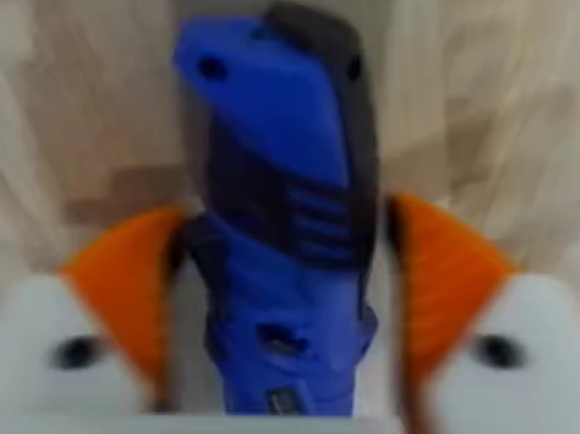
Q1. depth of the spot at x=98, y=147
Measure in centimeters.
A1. Around 18.3 cm

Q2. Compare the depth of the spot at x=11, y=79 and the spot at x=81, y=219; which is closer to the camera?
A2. The spot at x=11, y=79

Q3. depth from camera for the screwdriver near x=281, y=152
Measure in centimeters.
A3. Around 17.6 cm

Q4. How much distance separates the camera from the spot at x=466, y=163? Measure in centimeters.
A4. Around 20.3 cm

